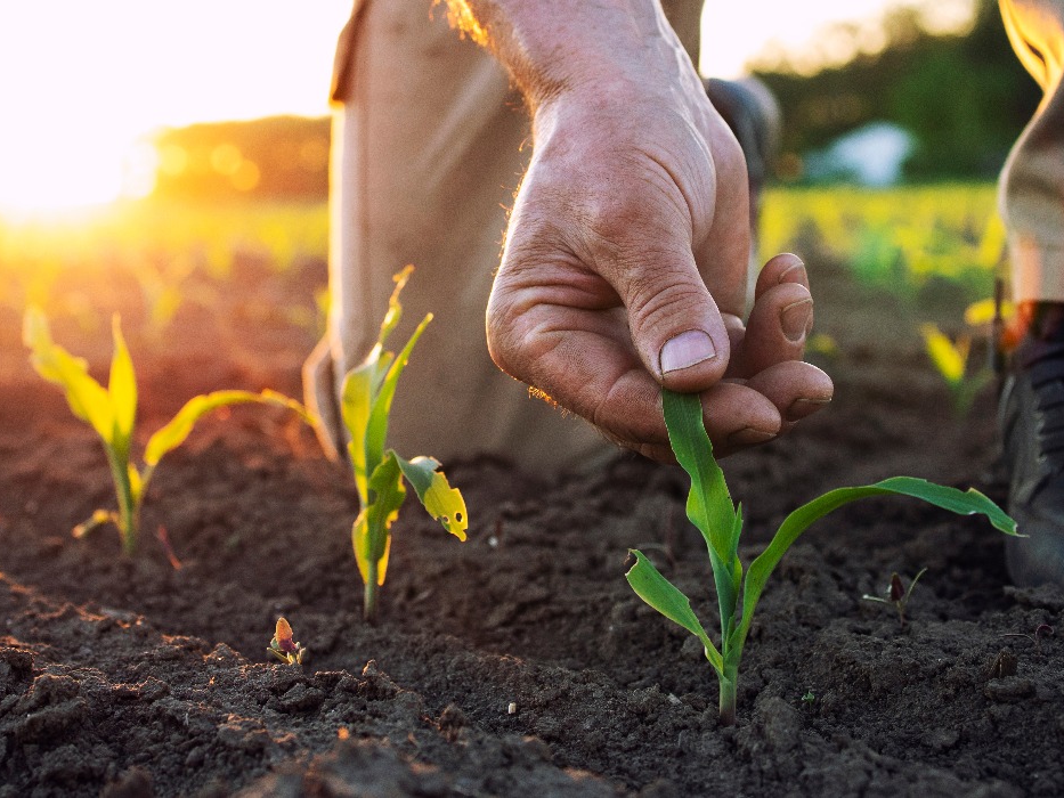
| the small sprout in soil at (x=729, y=531) width, estimated | 138 mm |
| measured depth of the small sprout in soil at (x=729, y=531) | 513 mm |
